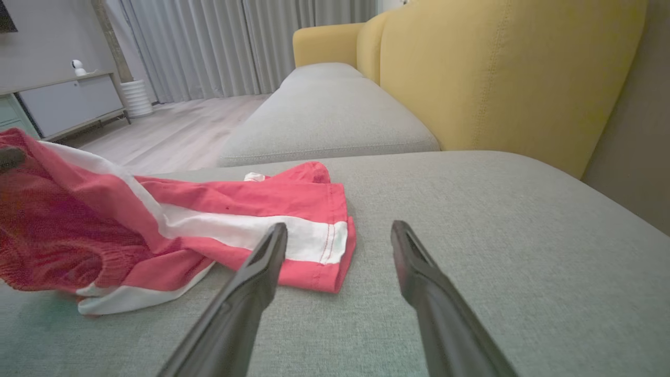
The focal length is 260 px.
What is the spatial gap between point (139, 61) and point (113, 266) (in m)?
4.269

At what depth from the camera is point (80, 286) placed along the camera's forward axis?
0.597 ft

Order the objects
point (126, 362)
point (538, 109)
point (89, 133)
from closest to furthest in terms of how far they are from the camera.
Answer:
point (126, 362) → point (538, 109) → point (89, 133)

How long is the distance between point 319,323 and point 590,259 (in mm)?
230

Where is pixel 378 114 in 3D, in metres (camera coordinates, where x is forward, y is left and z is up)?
(0.696, -0.117, 0.256)

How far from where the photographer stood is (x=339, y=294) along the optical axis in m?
0.193

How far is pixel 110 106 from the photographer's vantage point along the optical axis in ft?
7.694

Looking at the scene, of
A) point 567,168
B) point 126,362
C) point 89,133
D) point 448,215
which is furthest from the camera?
point 89,133

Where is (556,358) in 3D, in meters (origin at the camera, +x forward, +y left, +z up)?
(0.148, -0.133, -0.090)

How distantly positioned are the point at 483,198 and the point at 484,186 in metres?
0.033

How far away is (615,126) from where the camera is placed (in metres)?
0.509

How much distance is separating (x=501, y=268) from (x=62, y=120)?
9.435ft

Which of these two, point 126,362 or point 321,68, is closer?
point 126,362

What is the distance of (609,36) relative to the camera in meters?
0.422

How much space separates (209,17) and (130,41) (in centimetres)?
101.3

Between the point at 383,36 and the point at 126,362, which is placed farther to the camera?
the point at 383,36

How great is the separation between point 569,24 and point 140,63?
432.0 centimetres

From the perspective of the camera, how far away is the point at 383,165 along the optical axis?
0.385 metres

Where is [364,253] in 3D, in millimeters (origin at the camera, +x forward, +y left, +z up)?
(225, -25, -38)

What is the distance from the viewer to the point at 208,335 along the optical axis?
6.0 centimetres

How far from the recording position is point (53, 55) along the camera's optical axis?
6.934 ft

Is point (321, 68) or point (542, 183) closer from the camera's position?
point (542, 183)

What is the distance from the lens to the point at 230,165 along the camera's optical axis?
23.43 inches
